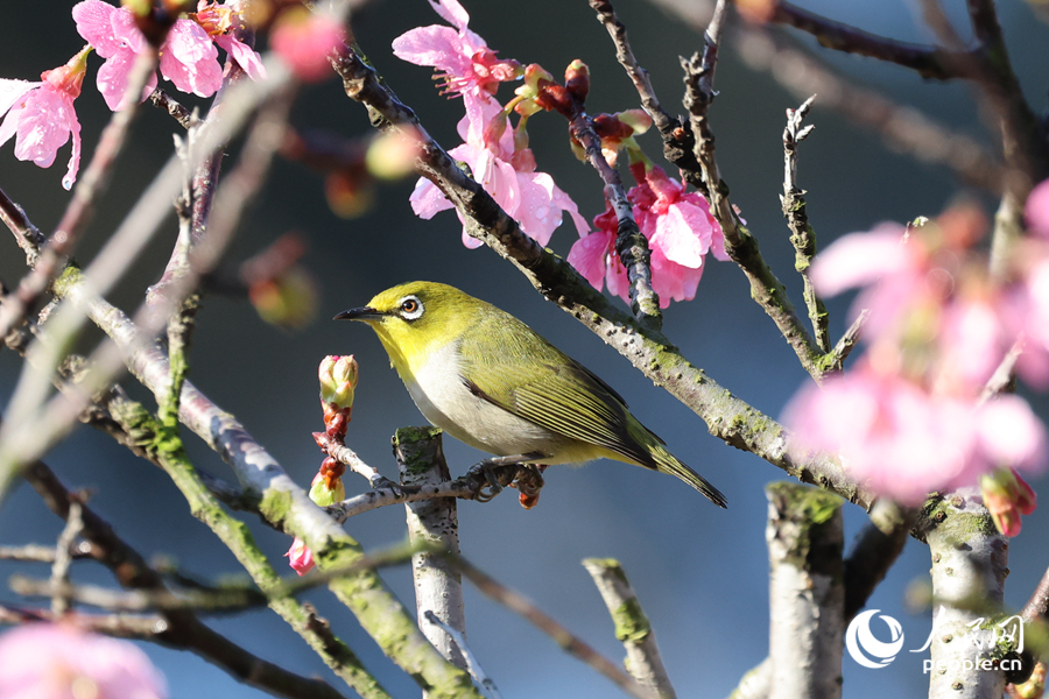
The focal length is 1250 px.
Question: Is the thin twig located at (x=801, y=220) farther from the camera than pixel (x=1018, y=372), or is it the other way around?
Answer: The thin twig located at (x=801, y=220).

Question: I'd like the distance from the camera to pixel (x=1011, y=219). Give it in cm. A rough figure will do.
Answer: 19 cm.

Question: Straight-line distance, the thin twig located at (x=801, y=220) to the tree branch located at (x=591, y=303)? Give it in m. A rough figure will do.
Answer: 0.06 m.

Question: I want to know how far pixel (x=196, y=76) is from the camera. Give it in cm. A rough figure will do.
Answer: 30 cm.

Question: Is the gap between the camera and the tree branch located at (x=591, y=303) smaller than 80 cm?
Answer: Yes.

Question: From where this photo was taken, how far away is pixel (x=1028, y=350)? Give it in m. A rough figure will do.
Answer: 0.19 m.

